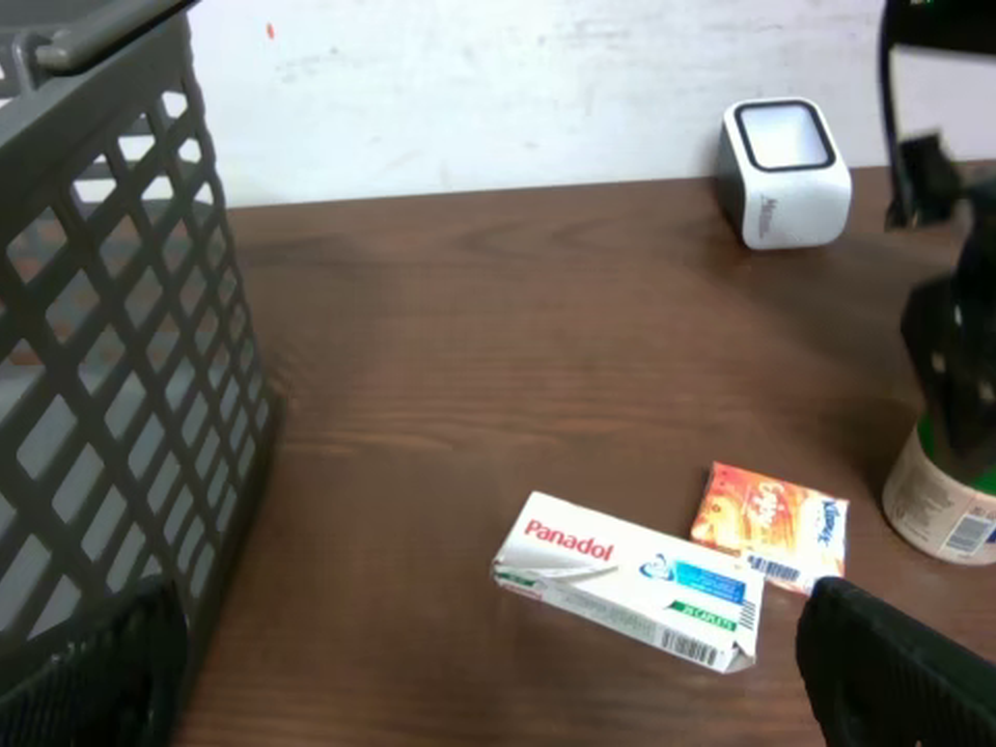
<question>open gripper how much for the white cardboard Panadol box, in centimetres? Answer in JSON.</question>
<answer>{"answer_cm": 5.2}</answer>
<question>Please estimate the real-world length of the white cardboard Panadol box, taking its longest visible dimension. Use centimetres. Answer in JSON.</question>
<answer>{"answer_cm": 12.6}</answer>
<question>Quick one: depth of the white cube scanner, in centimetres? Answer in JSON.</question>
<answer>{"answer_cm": 53.5}</answer>
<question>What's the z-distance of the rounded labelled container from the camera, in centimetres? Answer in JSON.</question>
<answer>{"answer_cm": 32.9}</answer>
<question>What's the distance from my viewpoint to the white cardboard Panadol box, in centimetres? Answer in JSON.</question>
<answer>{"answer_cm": 33.1}</answer>
